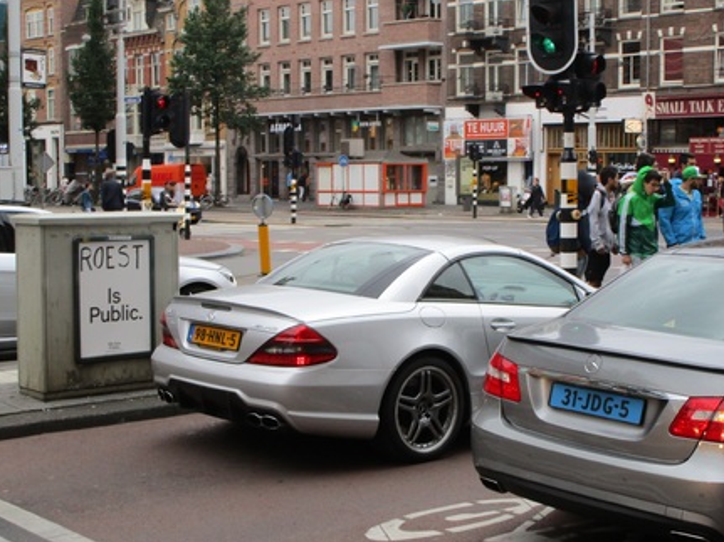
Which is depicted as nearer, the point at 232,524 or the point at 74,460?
the point at 232,524

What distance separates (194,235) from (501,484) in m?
29.8

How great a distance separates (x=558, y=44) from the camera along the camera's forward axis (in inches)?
471

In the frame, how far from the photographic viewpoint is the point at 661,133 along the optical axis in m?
49.7

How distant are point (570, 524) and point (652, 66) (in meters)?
46.5

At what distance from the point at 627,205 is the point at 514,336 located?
797cm

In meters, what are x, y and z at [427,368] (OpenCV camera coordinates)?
(0.41, 0.61, 7.26)

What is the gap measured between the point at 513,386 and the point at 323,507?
1515 mm

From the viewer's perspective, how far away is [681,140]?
1928 inches

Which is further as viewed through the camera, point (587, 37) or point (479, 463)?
point (587, 37)

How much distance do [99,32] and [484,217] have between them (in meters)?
34.9

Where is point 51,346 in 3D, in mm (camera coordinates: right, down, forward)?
(-2284, 555, 8665)

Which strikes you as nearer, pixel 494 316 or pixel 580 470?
pixel 580 470

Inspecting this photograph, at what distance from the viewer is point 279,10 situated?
67717mm

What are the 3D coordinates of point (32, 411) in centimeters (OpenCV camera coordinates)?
(-235, 101, 842)

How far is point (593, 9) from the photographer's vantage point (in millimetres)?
51660

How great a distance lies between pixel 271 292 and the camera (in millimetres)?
7554

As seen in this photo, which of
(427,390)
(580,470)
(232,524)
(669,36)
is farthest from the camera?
(669,36)

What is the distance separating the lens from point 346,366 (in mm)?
6887

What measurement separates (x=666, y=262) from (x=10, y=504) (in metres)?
3.79

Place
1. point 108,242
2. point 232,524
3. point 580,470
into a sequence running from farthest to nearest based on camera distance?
point 108,242, point 232,524, point 580,470

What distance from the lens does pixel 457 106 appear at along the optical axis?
189 feet

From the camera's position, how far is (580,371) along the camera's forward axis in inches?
199
